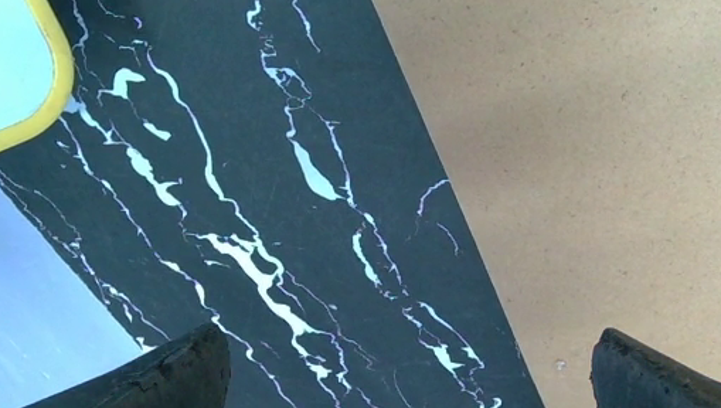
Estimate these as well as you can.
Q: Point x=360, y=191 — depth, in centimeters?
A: 23.4 centimeters.
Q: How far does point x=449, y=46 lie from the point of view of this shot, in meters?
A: 0.194 meters.
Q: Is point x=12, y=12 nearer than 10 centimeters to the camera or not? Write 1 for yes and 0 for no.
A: 0
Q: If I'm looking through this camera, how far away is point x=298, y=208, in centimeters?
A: 24.7 centimeters.
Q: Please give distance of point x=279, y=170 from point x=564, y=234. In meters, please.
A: 0.109 meters.
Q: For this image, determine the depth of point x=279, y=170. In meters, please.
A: 0.240 meters.
